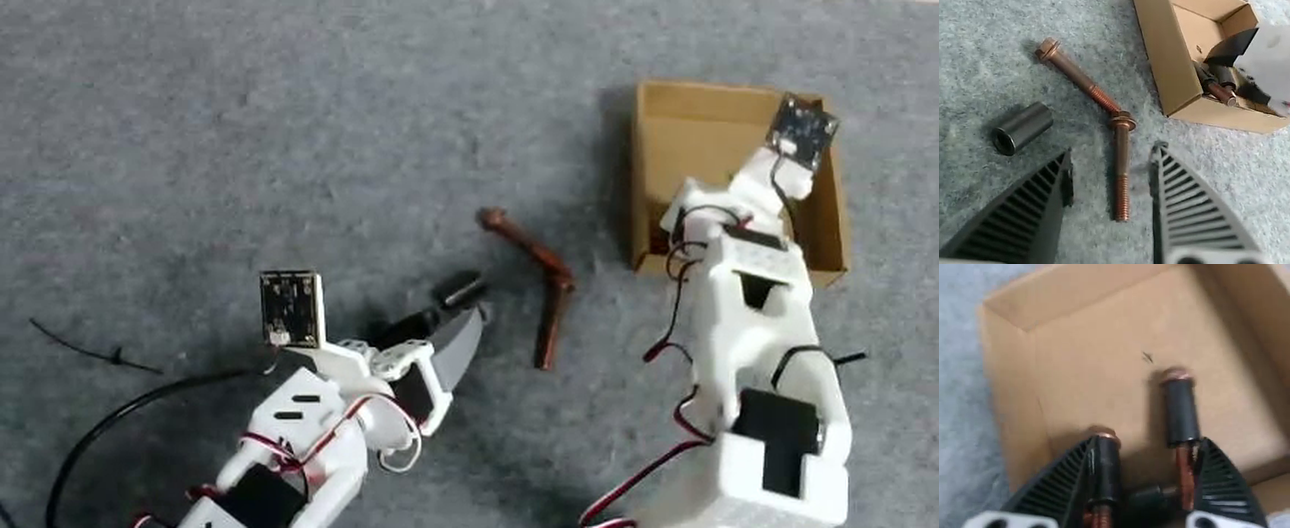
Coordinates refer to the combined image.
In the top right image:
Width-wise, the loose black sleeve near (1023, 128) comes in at 0.6 in.
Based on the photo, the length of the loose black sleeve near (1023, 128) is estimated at 1.4 in.
